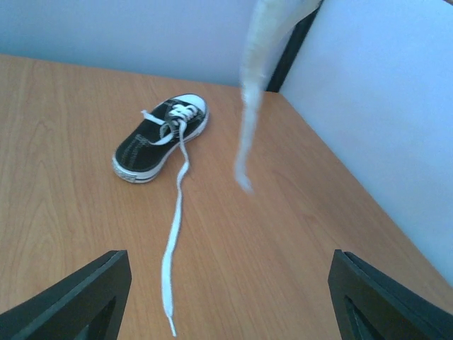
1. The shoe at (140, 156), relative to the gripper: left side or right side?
left
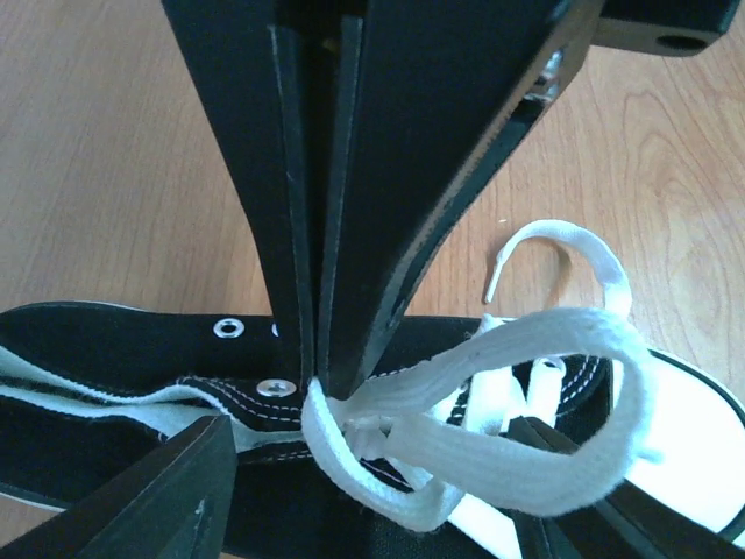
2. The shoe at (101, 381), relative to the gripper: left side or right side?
left
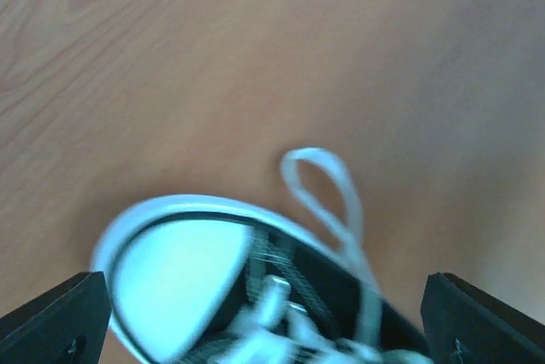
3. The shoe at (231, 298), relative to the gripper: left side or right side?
left
